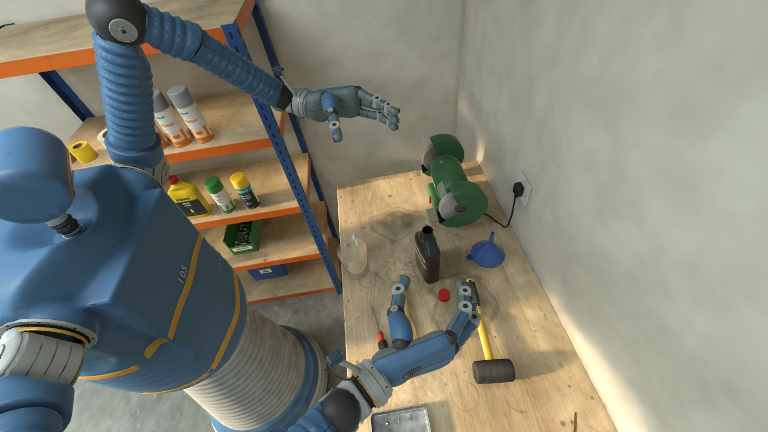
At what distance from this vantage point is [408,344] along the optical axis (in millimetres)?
622

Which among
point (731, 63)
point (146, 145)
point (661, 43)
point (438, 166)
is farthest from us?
point (438, 166)

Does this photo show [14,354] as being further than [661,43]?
Yes

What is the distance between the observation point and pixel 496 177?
1299 millimetres

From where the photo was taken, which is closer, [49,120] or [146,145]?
[146,145]

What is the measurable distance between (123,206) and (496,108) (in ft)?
3.901

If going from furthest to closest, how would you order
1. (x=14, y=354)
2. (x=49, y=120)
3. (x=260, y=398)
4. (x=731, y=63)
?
(x=49, y=120)
(x=260, y=398)
(x=14, y=354)
(x=731, y=63)

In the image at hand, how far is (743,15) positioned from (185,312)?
122.9cm

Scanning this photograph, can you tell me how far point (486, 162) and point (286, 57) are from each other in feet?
3.142

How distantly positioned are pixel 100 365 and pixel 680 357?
1200 mm

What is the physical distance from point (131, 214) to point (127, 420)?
5.278 ft

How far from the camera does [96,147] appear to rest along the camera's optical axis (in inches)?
50.13

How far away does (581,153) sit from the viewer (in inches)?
29.68

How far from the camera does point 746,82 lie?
1.349ft

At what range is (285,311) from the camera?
2.072 metres

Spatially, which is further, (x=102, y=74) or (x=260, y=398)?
(x=260, y=398)

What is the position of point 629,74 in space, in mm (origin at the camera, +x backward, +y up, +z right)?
(-585, 254, 441)

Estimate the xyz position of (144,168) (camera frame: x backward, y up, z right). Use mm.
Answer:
(-934, 136, -687)

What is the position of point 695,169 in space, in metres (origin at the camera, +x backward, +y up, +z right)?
(-0.495, 0.071, 0.473)

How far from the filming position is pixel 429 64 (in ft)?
4.862

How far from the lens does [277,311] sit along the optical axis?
2.078 m

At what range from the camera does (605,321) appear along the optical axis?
770 millimetres

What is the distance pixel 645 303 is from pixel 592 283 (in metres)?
0.157
